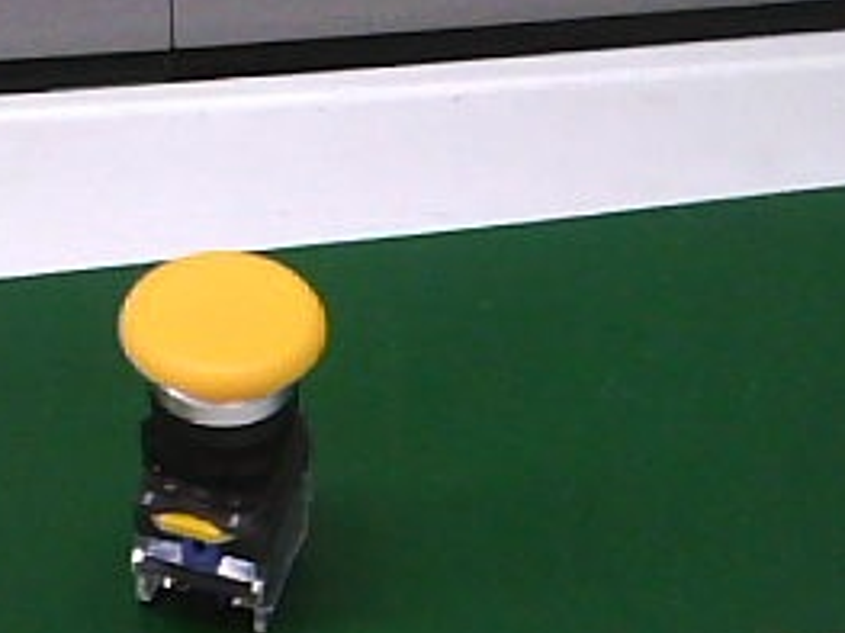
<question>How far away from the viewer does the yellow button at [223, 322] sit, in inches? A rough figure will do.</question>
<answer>11</answer>
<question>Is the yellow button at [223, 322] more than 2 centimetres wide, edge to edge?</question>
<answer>Yes.</answer>
